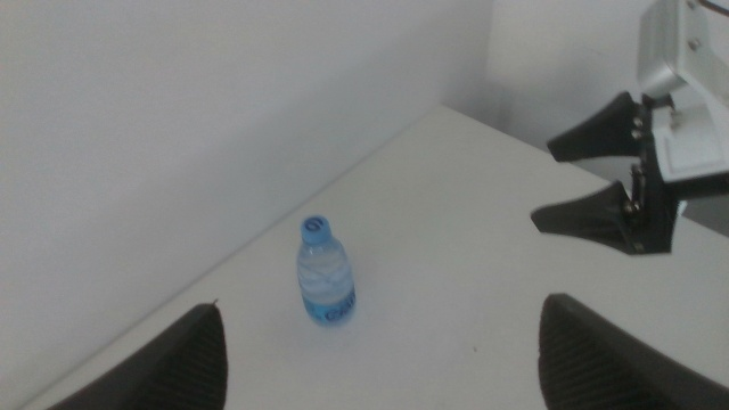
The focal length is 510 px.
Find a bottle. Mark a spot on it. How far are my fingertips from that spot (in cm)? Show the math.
Where the fingertips would meet: pixel (386, 331), depth ~ 11.9 cm
Bottle: pixel (322, 263), depth ~ 56.4 cm
Ahead = object depth - fingertip depth = 56.4 - 11.9 = 44.5 cm
Right of the fingertips ~ -5.5 cm
Down from the fingertips ~ 3.3 cm
Total distance = sqrt(ahead**2 + right**2 + down**2) = sqrt(44.5**2 + (-5.5)**2 + 3.3**2) = 45.0 cm
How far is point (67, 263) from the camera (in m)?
0.56
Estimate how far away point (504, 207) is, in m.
0.77
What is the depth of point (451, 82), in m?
0.96
